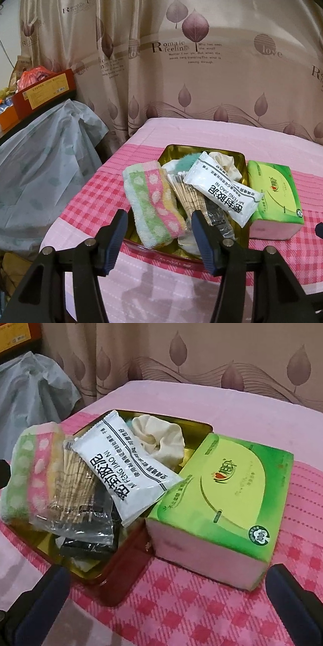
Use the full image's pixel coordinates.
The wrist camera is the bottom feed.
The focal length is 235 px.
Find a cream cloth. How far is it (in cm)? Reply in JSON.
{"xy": [162, 438], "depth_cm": 23.5}
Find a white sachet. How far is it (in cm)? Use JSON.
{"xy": [124, 465], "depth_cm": 19.2}
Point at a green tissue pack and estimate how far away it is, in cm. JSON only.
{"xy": [222, 499], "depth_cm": 16.5}
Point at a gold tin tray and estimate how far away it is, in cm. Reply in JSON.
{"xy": [109, 578], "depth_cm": 15.4}
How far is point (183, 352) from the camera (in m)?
0.476
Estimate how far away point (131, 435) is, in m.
0.210
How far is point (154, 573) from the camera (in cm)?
19.6
